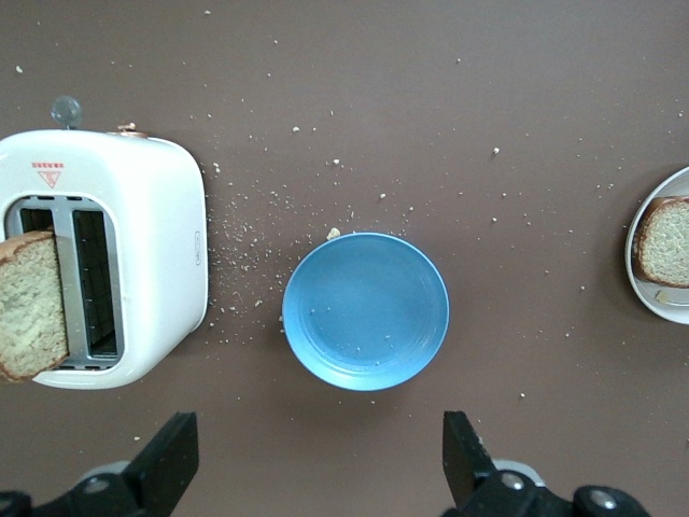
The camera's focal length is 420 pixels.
Q: If you covered the half of the photo that does show the toaster, which half would stay visible, right or left?
(A) right
(B) left
A: A
Q: Sorting detections by x descending, would the toaster come before or after an object sitting exactly at the image centre?
(A) before
(B) after
A: B
